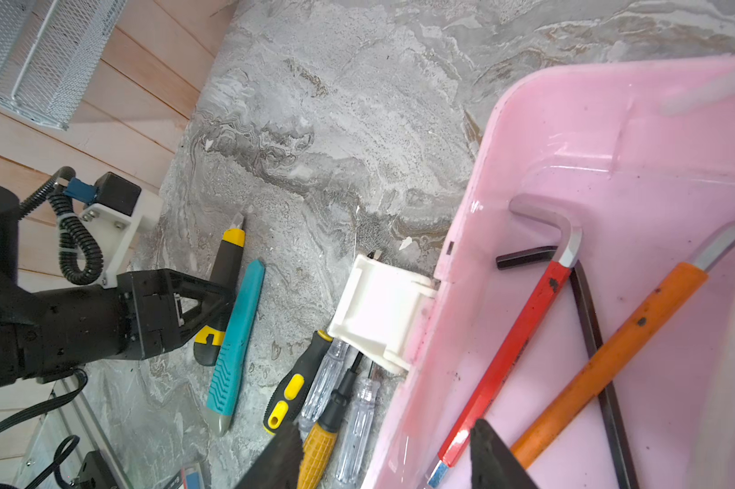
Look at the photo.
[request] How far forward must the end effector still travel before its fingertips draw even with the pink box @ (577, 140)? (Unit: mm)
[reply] The pink box @ (577, 140) is 120 millimetres ahead.
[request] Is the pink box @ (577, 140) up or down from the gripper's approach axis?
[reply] Move up.
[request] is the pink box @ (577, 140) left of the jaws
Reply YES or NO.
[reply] NO.
